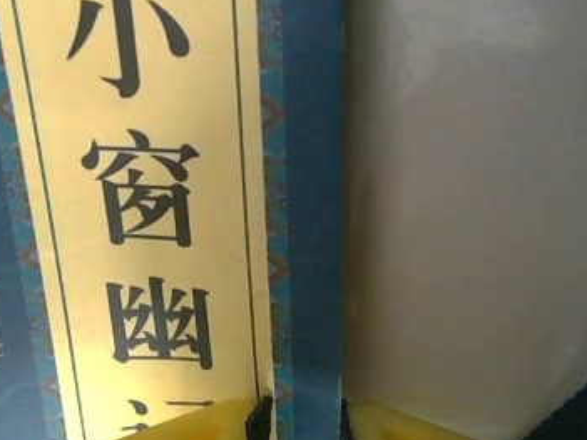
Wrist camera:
**Is the separation between the yellow title label seen at <137, 164> and the camera under 10cm?**
yep

**Measure the spot at <474, 417> to the spot at <393, 46>, straight line. Give it in centimetres. Reply in plain English.**
The distance is about 5.0cm.

**Say whether the spot at <474, 417> is located less than 20cm from the camera that shot this.**
yep

**Distance of the spot at <395, 136> from the lens? Give it in centimetres. Reply in plain English.**
Depth: 7.5cm.

**distance from camera to the spot at <62, 208>? Give it in centimetres. Reply in plain English.**
Roughly 7.7cm.

**Checking: how far is the yellow title label seen at <137, 164> from the spot at <541, 101>? Give it in centimetres. Reply in plain English.**
I get 4.4cm.

**Guess how far the spot at <188, 240> is from the lens. Give it in centimetres. Reply in plain English.**
That's 7.7cm.

**distance from the spot at <62, 208> to the spot at <188, 240>? Give it in centimetres. Reply in plain English.**
About 1.5cm apart.

